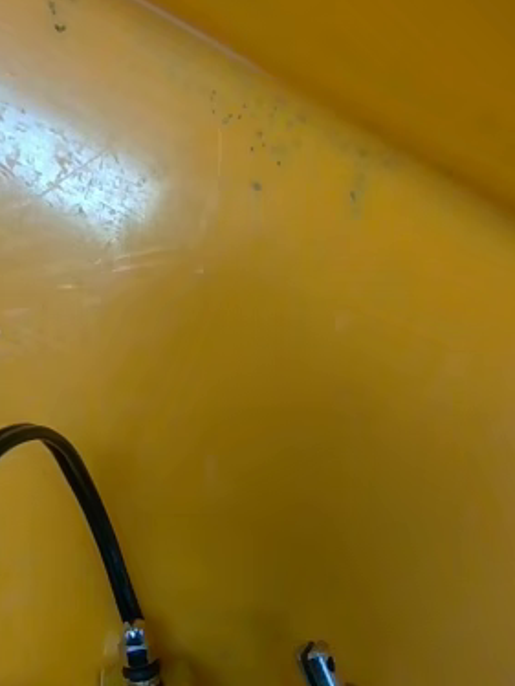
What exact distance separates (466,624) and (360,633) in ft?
0.060

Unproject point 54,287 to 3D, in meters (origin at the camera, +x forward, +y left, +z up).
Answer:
(0.113, 0.032, 0.009)

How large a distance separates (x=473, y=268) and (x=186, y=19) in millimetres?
60

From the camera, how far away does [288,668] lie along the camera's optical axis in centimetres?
11.9

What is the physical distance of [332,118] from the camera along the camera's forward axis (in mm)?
118

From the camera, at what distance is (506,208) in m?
0.122

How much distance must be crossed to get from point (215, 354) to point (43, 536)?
4.1 centimetres

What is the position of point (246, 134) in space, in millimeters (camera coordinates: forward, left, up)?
(117, 2, 32)

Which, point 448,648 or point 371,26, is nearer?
point 371,26

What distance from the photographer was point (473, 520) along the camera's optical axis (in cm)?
12.3

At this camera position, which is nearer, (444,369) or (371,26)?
(371,26)

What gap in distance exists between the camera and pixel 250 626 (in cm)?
11.8

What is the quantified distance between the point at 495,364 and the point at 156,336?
0.182 feet

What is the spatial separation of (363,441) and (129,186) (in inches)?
2.19

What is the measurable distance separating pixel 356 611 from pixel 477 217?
67mm

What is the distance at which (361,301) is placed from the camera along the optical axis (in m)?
0.120

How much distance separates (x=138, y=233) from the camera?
4.51 inches

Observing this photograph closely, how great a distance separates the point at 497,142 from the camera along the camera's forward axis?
4.35 inches

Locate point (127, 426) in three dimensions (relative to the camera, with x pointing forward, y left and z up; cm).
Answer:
(11.4, 2.1, -1.3)

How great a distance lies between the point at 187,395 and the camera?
0.116 meters
